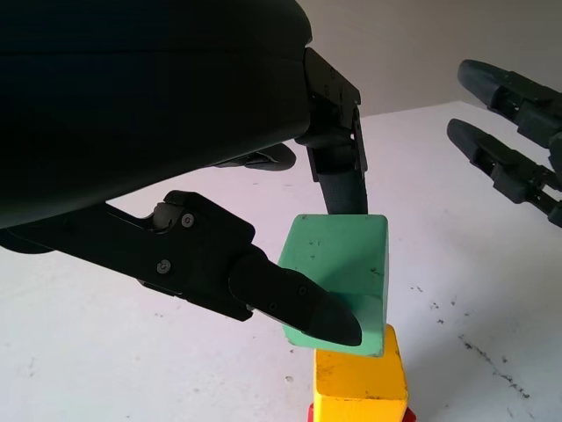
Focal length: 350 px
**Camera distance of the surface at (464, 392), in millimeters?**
251 mm

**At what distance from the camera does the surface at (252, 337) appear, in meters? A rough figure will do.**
0.30 m

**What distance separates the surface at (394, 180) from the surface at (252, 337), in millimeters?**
274 mm

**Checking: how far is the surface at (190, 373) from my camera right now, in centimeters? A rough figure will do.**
28 cm

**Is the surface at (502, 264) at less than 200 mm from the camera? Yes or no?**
No

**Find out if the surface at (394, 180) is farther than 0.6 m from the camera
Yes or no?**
No

